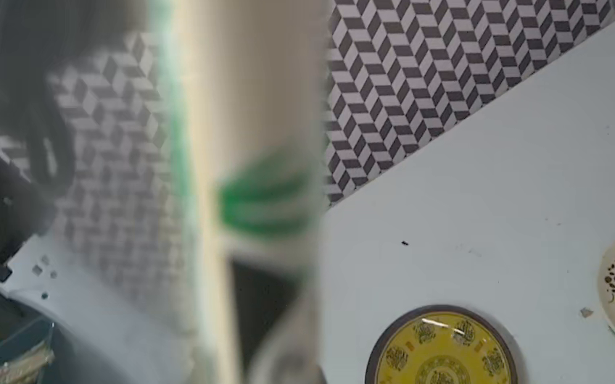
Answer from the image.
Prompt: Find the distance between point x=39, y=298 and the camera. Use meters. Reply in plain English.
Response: Point x=39, y=298 is at a depth of 0.433 meters.

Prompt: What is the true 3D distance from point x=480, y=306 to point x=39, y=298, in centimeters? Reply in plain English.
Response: From point x=480, y=306 to point x=39, y=298 it is 44.8 centimeters.

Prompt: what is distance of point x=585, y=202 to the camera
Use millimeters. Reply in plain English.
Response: The camera sees point x=585, y=202 at a depth of 599 millimeters.

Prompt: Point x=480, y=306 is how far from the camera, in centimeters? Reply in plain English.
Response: Point x=480, y=306 has a depth from the camera of 57.2 centimeters.

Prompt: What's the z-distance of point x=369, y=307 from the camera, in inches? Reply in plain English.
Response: The camera is separated from point x=369, y=307 by 24.7 inches.

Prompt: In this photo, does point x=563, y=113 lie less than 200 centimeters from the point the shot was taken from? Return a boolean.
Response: True

